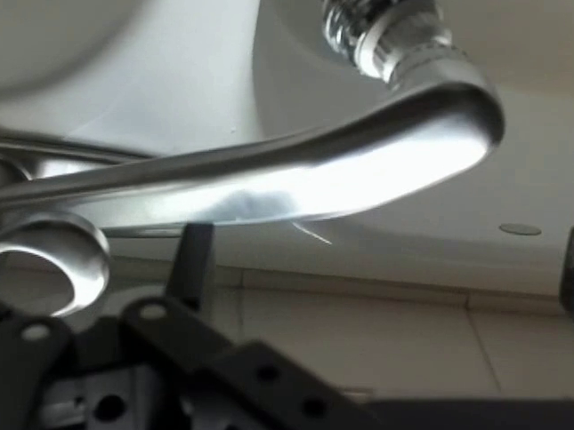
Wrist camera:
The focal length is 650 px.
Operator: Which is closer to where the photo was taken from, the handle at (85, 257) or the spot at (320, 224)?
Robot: The handle at (85, 257) sits closer.
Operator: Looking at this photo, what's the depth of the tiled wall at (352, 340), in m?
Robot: The tiled wall at (352, 340) sits about 0.418m away.
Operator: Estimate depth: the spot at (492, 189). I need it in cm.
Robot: 49.6cm.
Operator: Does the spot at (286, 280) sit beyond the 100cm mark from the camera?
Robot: no
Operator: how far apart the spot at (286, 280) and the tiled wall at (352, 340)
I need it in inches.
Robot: They're about 2.3in apart.
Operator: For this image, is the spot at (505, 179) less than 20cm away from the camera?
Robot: no
